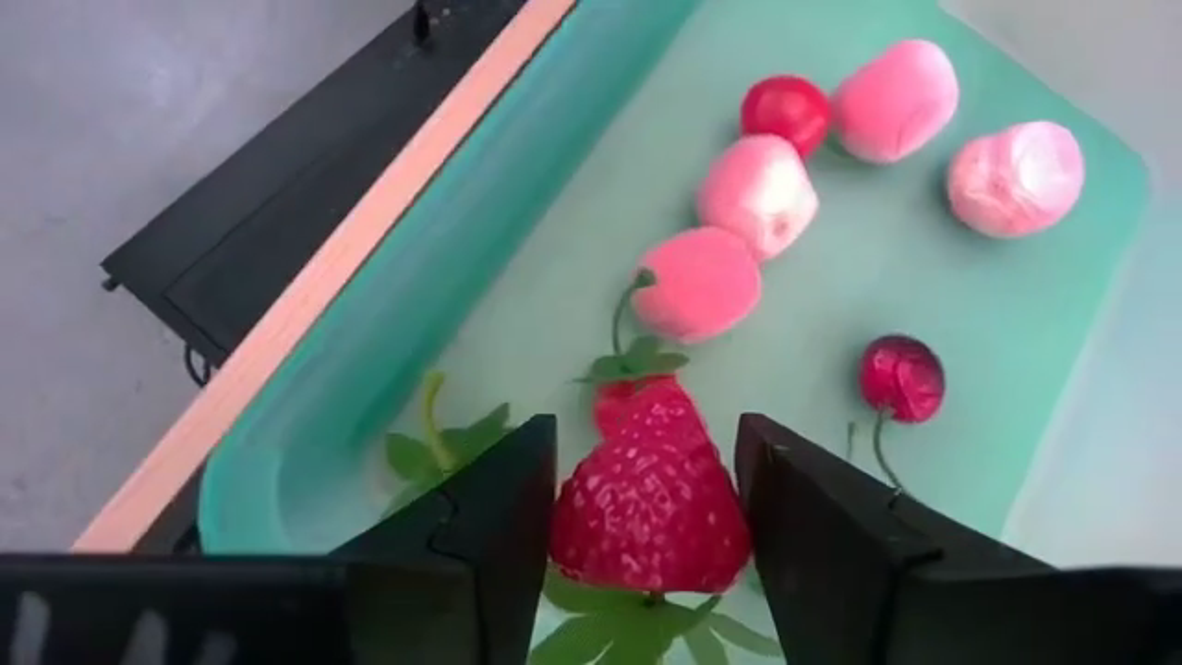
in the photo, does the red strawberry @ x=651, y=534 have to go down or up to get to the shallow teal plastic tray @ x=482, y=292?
up
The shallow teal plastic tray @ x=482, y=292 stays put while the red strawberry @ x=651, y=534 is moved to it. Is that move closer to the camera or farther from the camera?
farther
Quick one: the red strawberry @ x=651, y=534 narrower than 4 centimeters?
yes
